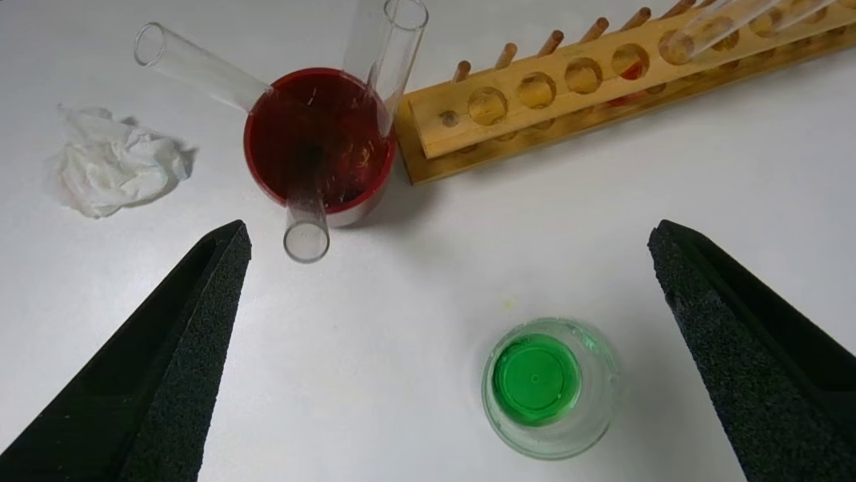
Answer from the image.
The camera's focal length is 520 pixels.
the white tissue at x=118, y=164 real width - 8.8 cm
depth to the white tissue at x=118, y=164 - 35.0 cm
